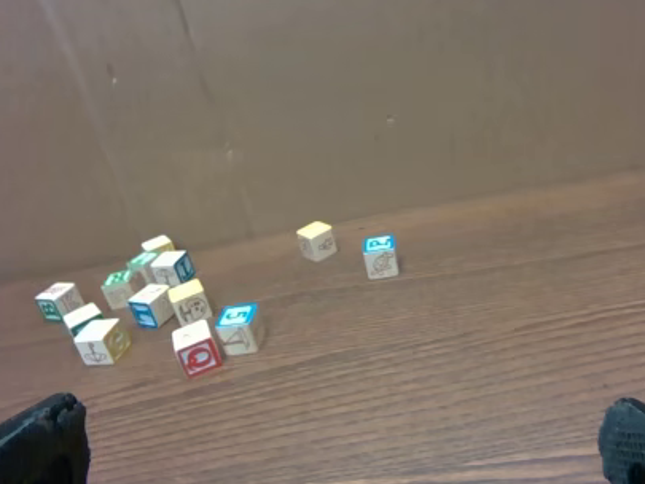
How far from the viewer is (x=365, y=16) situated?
52.5 cm

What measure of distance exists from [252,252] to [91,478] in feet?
0.998

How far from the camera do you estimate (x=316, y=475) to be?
31.2 cm

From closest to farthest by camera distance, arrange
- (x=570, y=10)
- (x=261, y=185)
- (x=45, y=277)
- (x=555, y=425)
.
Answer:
(x=555, y=425)
(x=570, y=10)
(x=261, y=185)
(x=45, y=277)

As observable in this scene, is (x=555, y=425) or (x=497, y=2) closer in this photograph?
(x=555, y=425)

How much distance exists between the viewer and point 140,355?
0.478 m

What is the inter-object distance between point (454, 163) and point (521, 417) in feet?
1.129

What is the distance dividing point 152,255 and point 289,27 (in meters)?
0.289

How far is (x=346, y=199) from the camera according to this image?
0.622m

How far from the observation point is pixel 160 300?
0.505 metres

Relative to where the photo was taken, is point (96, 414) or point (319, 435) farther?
point (96, 414)

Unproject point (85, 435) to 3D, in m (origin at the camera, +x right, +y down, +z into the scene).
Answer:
(-0.044, 0.036, 0.100)

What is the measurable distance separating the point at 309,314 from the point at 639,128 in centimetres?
41.7

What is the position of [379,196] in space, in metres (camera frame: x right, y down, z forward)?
(0.069, -0.054, 0.615)

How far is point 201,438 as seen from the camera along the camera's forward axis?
36.5 cm

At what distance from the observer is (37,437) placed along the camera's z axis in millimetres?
84

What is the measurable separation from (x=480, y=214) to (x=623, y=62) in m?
0.217

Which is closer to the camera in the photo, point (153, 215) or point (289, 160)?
point (289, 160)

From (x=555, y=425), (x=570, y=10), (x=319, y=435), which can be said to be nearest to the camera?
(x=555, y=425)

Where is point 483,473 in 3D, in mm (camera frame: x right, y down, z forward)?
(89, 128, 282)

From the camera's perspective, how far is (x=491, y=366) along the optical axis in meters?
0.351

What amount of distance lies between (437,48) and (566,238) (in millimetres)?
235

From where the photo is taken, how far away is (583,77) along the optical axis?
1.733ft
